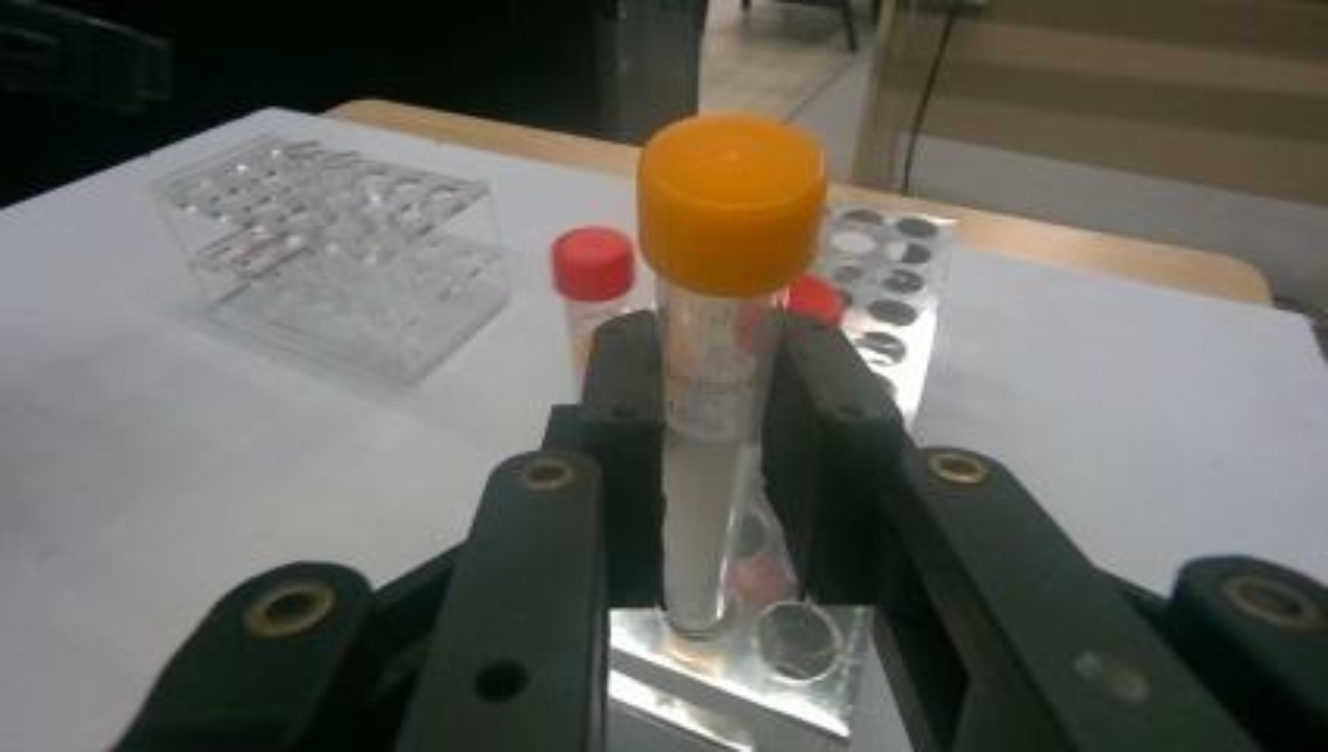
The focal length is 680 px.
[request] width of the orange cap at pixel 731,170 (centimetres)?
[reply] Width-wise, the orange cap at pixel 731,170 comes in at 1.8cm.
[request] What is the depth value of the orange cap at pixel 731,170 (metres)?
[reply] The orange cap at pixel 731,170 has a depth from the camera of 0.067m.
